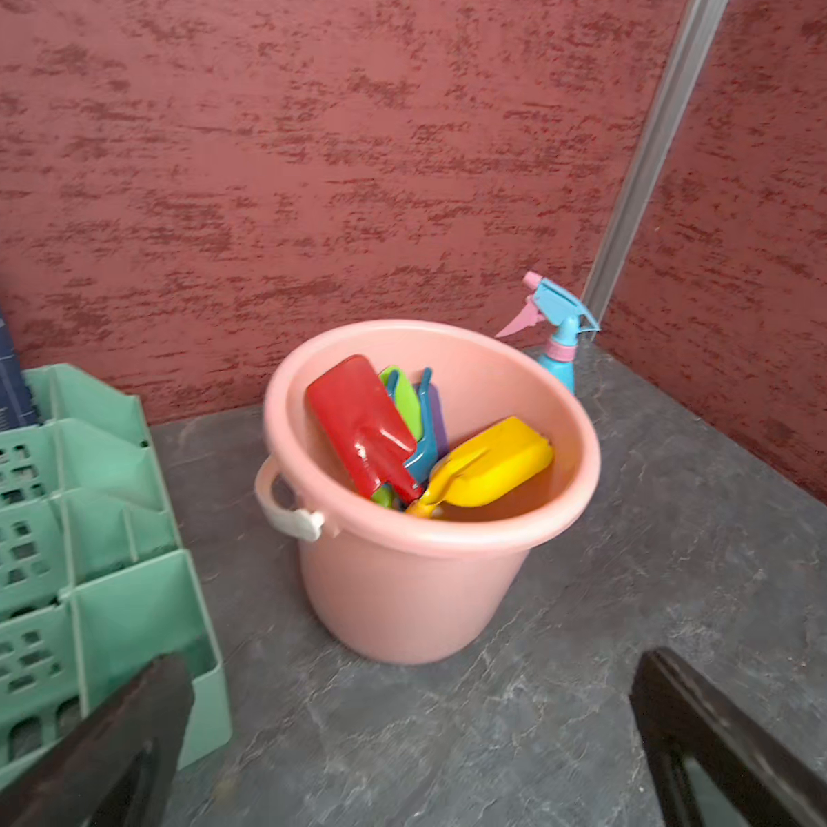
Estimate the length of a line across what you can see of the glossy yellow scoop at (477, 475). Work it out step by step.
Actual span ≈ 5.1 cm
Edge pixels: (459, 445), (492, 501)
Span in pixels = √((492 − 459)² + (501 − 445)²) = 65 px
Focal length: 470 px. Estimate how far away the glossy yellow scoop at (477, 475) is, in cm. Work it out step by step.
Distance = focal length × actual span ÷ span in pixels = 470 × 5.1 ÷ 65 = 36.9 cm
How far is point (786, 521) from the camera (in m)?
0.555
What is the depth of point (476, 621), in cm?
33.3
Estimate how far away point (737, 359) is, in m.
0.672
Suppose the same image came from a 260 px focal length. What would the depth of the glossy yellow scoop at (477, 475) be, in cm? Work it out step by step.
Distance = focal length × actual span ÷ span in pixels = 260 × 5.1 ÷ 65 = 20.4 cm
